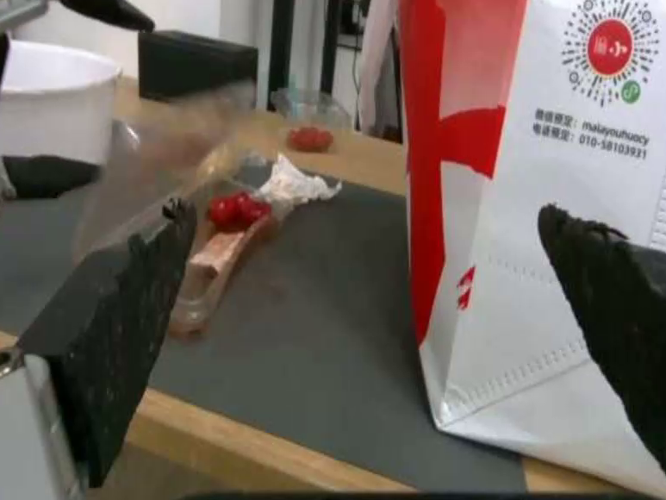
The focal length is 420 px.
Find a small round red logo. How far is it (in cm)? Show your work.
Position in the image: (611, 39)
Opposite edges: (588, 47), (632, 47)
Apparent span = 632 - 588 = 44 px
True span ≈ 2.2 cm
Depth = focal length · true span / apparent span = 420 · 2.2 / 44 = 21.0 cm
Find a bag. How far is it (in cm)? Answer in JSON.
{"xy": [574, 39], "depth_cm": 22.6}
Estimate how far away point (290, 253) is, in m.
0.435
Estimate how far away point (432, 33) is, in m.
0.284
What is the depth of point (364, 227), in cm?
50.9
